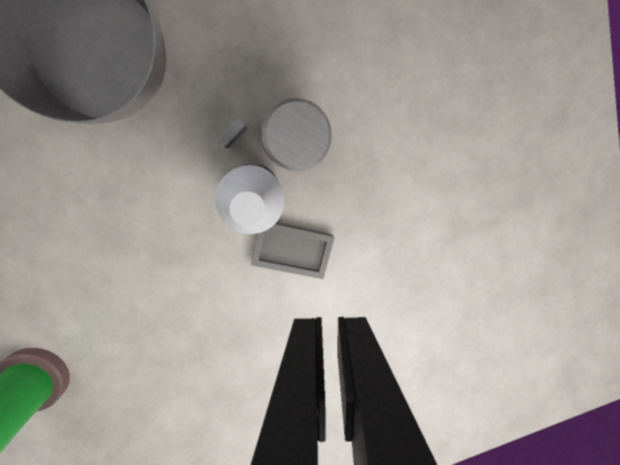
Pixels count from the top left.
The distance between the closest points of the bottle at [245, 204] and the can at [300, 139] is 11 mm.
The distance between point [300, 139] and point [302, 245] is 174 mm.
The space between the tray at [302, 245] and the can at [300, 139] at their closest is 77 mm.
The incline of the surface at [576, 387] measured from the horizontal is 0°.
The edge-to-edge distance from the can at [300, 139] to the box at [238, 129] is 20 mm.
